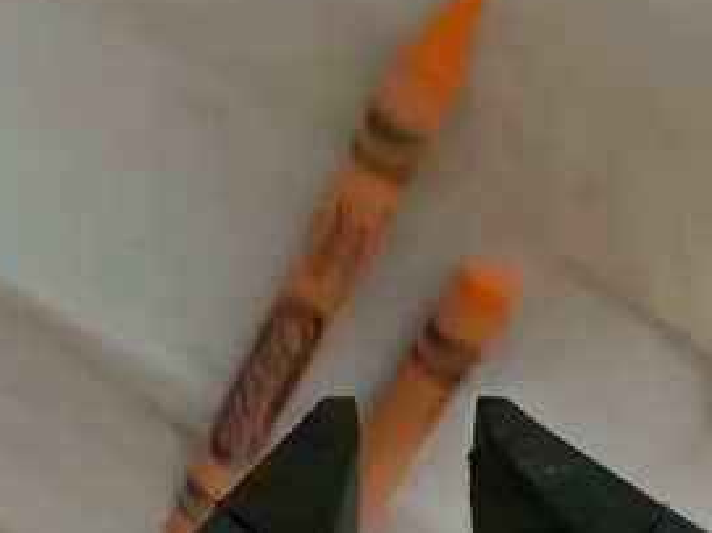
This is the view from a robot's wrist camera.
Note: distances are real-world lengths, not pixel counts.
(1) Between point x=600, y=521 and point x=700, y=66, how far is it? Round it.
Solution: 2 inches
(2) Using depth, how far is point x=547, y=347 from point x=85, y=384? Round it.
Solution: 3 inches
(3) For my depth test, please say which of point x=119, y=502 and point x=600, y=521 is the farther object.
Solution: point x=119, y=502
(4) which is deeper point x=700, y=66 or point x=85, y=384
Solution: point x=85, y=384
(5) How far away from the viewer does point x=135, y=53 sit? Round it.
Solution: 4 inches
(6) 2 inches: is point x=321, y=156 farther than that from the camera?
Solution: yes
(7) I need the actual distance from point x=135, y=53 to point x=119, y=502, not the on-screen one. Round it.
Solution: 3 inches
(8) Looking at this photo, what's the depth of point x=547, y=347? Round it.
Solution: 4 inches
